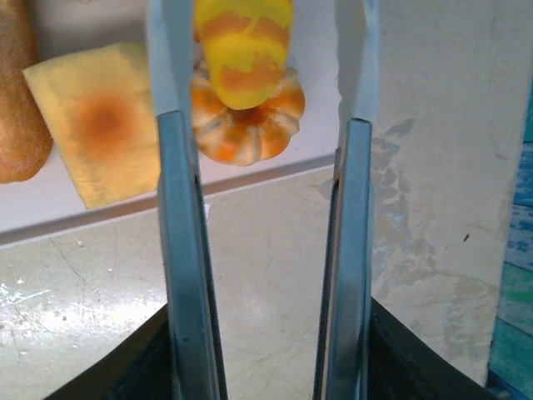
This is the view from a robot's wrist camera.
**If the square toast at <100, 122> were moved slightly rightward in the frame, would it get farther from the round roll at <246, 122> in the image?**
No.

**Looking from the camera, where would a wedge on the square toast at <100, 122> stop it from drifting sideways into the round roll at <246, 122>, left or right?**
Right.

